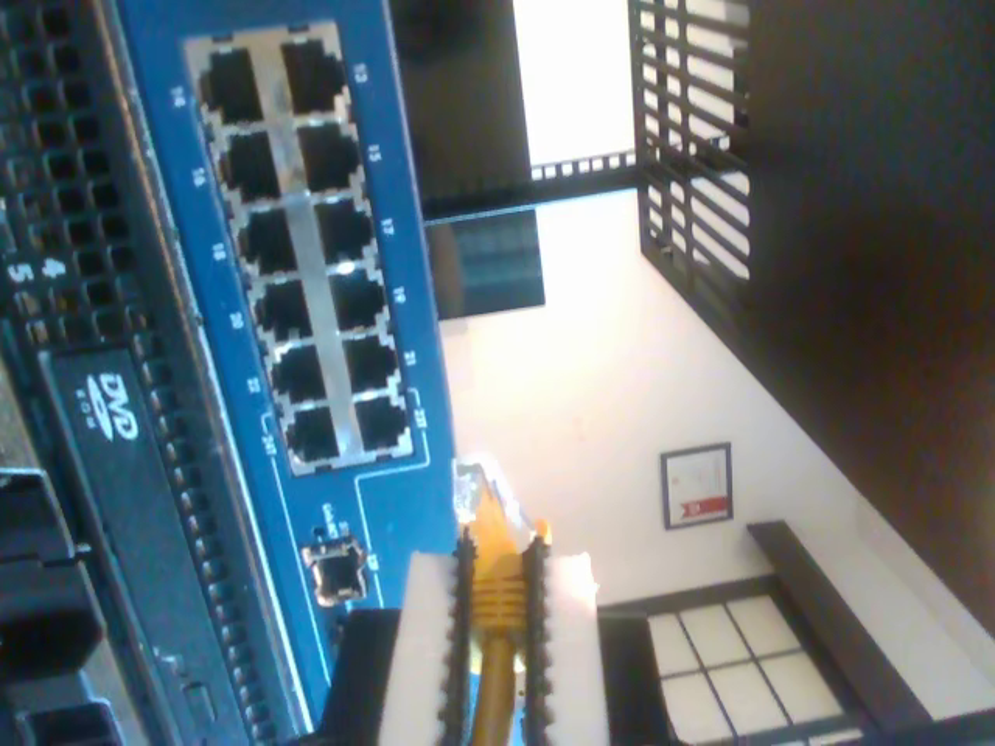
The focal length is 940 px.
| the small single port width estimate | 1.3 centimeters |
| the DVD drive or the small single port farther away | the small single port |
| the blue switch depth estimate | 20.2 centimeters |
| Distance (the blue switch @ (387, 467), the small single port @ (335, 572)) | 2.8 centimeters |
